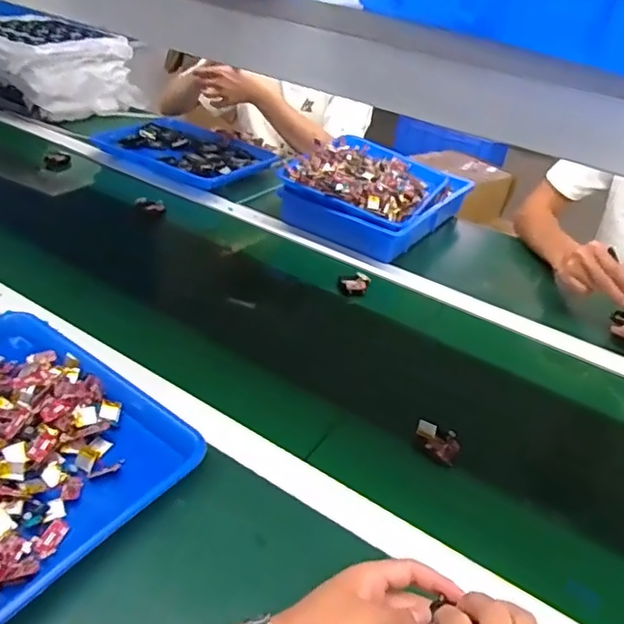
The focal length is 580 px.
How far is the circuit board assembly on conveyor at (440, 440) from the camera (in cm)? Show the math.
Opposite edges: (415, 434), (459, 450)
Real size ≈ 5.2 cm
Size in the image = √((459 - 415)² + (450 - 434)²) = 47 px
Distance = focal length × real size / size in the image = 580 × 5.2 / 47 = 64.2 cm
